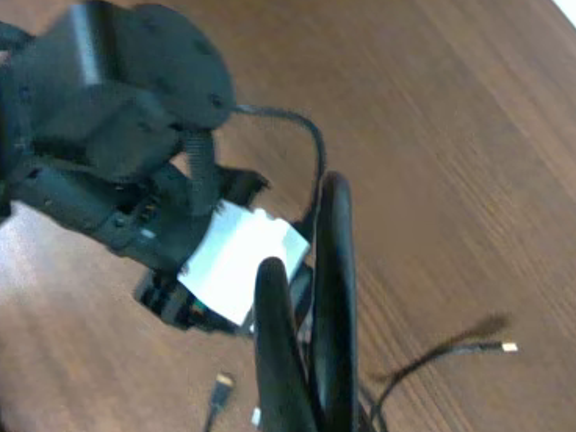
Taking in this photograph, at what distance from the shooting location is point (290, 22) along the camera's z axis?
0.581 m

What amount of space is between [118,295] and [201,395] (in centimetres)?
12.3

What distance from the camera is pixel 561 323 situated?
490 millimetres

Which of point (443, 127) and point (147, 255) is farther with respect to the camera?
point (443, 127)

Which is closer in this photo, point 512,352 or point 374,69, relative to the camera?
point 512,352

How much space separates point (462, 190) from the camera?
52.8cm

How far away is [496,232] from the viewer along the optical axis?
516 millimetres

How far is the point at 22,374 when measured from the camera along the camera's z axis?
0.473 m

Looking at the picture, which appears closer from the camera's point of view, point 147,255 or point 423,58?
point 147,255

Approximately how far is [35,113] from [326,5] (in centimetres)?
45.3

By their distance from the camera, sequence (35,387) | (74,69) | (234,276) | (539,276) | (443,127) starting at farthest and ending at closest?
(443,127), (539,276), (35,387), (234,276), (74,69)

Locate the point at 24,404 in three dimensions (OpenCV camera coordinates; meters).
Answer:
(-0.234, 0.169, 0.465)

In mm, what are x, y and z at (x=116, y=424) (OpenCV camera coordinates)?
(-152, 187, 461)

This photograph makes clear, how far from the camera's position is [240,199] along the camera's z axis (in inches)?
11.68

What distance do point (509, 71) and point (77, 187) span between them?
50.2 centimetres

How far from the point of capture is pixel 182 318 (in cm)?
29.8

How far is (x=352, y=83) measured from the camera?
1.840ft

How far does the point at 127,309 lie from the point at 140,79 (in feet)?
1.099

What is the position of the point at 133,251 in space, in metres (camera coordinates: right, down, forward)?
(-0.082, 0.019, 0.279)

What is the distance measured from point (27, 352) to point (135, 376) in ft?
0.329

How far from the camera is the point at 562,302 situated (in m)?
0.496

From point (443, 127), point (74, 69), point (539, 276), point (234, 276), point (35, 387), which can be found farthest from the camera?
point (443, 127)

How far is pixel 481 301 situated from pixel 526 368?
0.258ft
